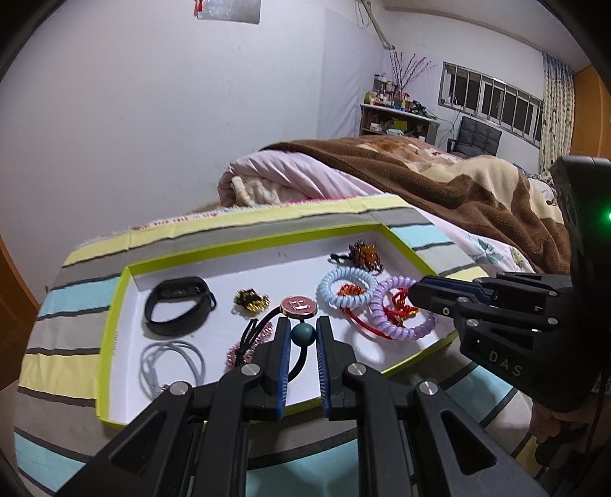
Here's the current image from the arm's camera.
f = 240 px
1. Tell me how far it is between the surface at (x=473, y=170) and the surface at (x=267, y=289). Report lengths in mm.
709 millimetres
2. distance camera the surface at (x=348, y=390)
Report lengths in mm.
70 millimetres
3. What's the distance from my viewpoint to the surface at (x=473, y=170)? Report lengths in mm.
533 millimetres
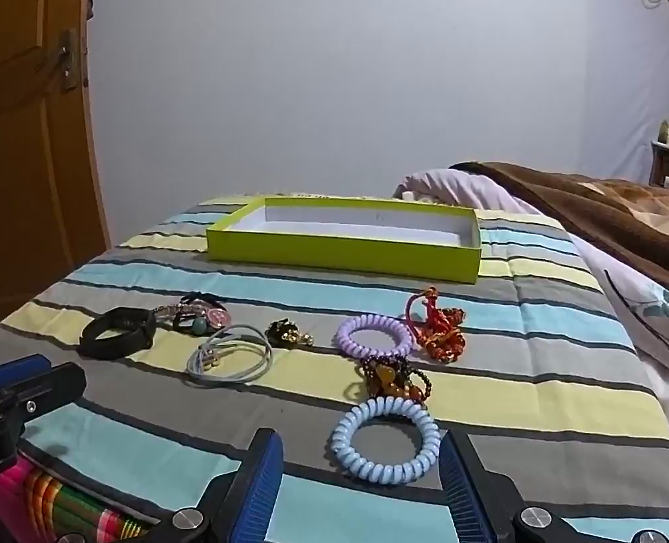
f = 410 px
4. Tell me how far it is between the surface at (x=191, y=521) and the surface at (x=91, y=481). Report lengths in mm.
142 millimetres
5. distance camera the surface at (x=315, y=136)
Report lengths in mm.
1465 millimetres
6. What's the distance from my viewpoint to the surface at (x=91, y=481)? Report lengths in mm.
161 millimetres
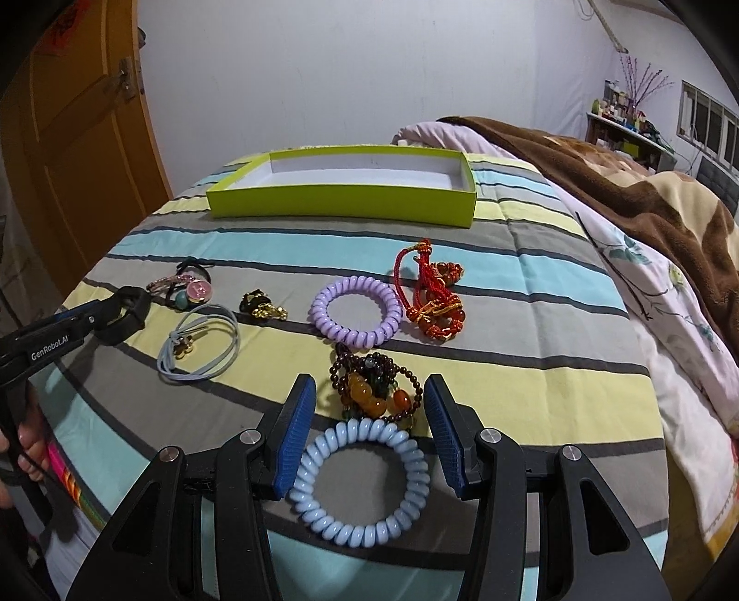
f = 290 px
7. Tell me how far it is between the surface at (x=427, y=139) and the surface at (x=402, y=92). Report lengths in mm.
792 millimetres
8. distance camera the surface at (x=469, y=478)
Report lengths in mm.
65 millimetres
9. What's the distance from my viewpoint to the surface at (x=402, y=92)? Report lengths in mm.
1079 millimetres
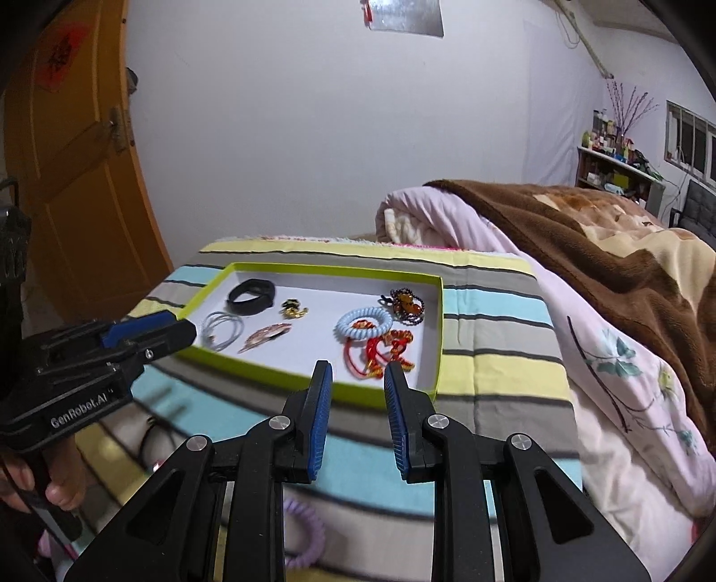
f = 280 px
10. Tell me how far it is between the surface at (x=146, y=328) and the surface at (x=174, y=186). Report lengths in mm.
1285 millimetres
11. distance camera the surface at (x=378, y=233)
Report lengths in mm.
783 millimetres
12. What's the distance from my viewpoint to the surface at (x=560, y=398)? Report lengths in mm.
183 millimetres
